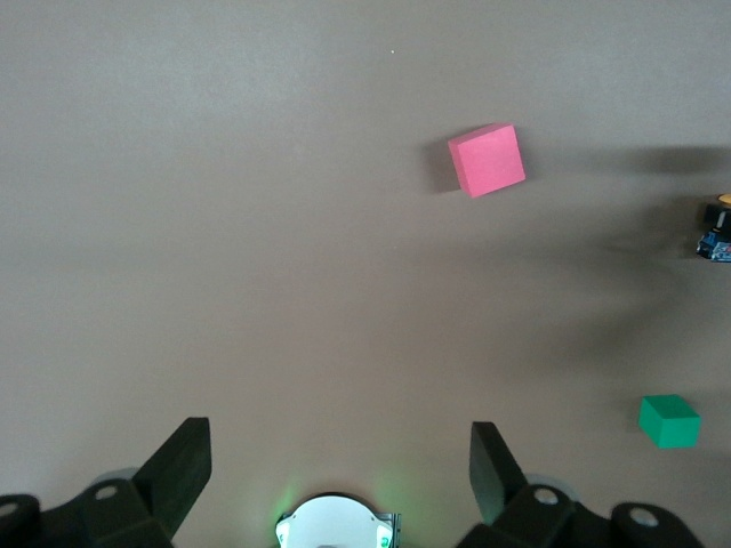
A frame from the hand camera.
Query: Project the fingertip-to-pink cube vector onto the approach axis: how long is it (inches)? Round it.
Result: 12
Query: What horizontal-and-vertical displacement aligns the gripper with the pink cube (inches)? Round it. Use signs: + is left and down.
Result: -5, -6
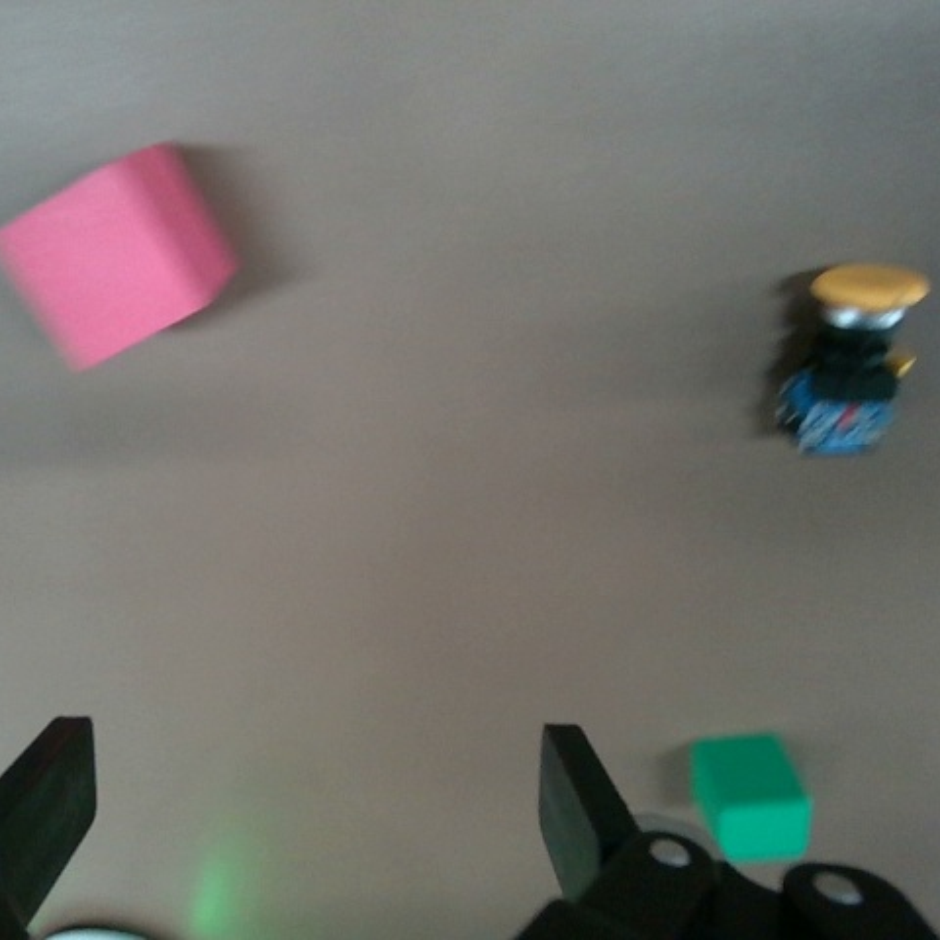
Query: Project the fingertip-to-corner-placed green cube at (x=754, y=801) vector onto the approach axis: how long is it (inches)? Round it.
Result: 10
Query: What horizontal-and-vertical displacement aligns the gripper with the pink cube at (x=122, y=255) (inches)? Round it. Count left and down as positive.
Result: +3, -5
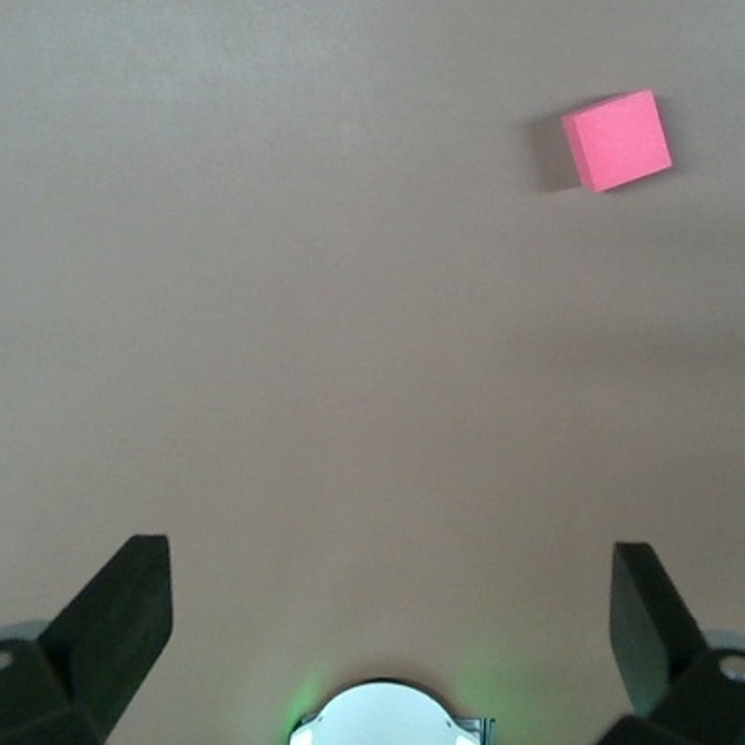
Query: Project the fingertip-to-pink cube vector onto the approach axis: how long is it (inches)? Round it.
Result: 16
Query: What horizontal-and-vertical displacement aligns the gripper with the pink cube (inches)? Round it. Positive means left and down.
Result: -5, -6
